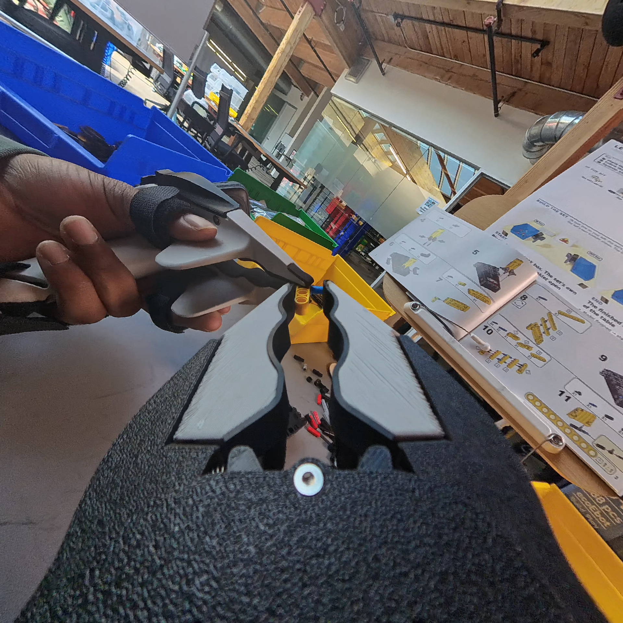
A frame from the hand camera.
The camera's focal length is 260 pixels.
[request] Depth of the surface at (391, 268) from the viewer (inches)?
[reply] Around 15.1 in
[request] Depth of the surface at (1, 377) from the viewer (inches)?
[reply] Around 6.2 in
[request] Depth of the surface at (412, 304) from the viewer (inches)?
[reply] Around 13.5 in
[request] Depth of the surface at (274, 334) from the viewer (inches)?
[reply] Around 3.8 in
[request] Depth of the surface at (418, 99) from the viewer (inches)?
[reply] Around 168.3 in
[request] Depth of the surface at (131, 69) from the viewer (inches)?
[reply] Around 114.6 in
